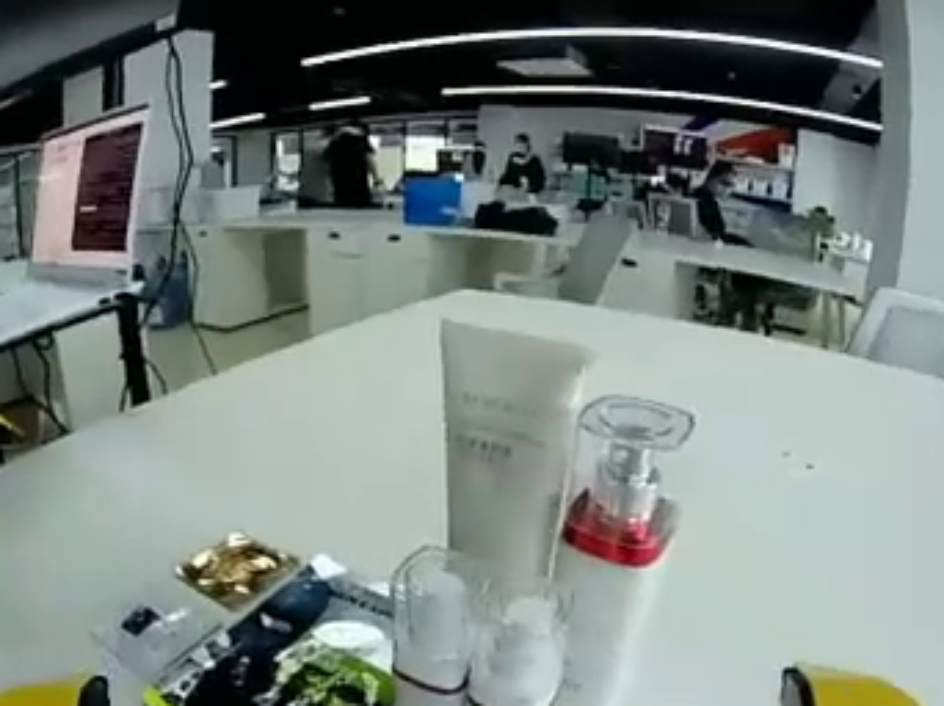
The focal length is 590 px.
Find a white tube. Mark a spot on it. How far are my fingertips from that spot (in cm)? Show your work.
Where the fingertips would meet: at (493, 662), depth ≈ 12.8 cm
White tube: at (512, 381), depth ≈ 21.4 cm
Forward = object depth - fingertip depth = 21.4 - 12.8 = 8.6 cm
Right of the fingertips ≈ 1.4 cm
Down from the fingertips ≈ -7.1 cm
Distance = √(forward² + right² + down²) = √(8.6² + 1.4² + (-7.1)²) = 11.2 cm
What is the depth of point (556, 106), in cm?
508.3
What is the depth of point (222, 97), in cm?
489.1
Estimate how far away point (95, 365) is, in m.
1.934
